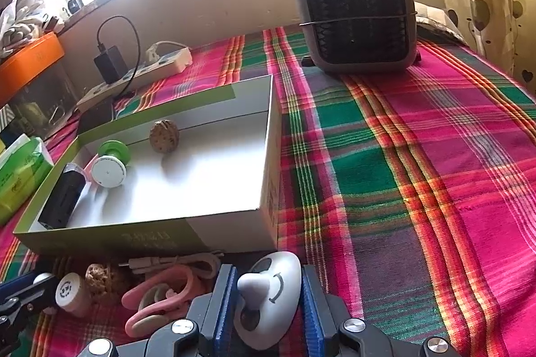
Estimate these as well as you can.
- Before I do anything, I need to know how wide the white oval gadget is.
Options: 2.3 cm | 7.8 cm | 4.2 cm
- 2.3 cm
- Which of these two is further from the camera: the grey fan heater, the white oval gadget?
Options: the grey fan heater | the white oval gadget
- the grey fan heater
- I'd like the distance from the camera to the plaid cloth.
Options: 28.4 cm | 6.5 cm | 13.6 cm
- 13.6 cm
